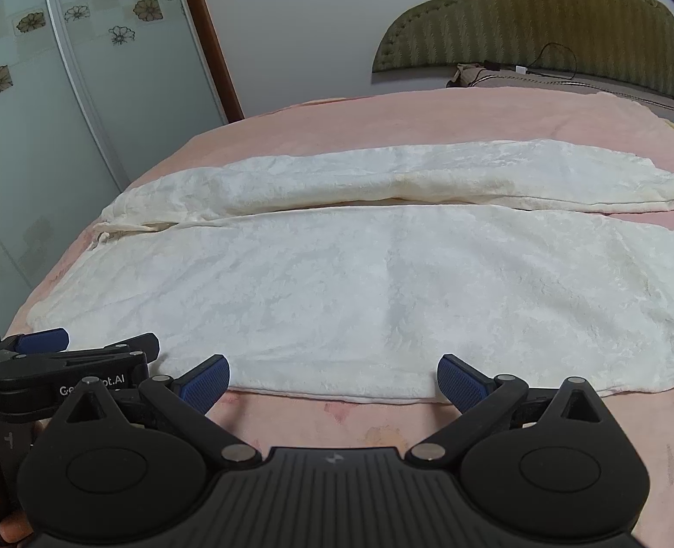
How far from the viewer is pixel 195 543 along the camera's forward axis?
0.031m

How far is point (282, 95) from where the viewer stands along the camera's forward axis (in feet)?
4.990

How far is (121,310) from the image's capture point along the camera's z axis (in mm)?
287

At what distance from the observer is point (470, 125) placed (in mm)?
448

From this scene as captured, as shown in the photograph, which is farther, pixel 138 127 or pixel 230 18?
pixel 230 18

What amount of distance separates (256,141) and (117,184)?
0.717 meters

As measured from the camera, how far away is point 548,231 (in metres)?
0.234

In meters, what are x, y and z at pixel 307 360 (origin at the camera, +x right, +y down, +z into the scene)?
(-0.019, 0.055, 0.200)

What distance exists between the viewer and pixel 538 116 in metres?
0.446

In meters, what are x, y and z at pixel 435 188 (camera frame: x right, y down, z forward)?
(0.096, -0.084, 0.298)

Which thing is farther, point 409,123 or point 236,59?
point 236,59

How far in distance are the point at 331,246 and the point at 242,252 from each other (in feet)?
0.290

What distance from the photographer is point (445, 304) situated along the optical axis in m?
0.208

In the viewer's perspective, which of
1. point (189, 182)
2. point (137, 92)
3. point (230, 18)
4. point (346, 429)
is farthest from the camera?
point (230, 18)

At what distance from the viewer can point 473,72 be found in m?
1.023

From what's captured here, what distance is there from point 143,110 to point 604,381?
59.19 inches

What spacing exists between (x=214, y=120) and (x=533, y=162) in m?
1.633

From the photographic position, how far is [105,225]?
46.0 cm

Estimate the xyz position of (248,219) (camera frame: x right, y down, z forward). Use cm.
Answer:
(-9.4, -5.8, 33.3)

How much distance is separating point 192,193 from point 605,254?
451mm

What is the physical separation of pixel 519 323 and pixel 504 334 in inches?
0.55

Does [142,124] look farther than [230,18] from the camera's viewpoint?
No

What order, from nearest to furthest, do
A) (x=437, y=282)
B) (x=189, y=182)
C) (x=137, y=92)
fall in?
(x=437, y=282) → (x=189, y=182) → (x=137, y=92)
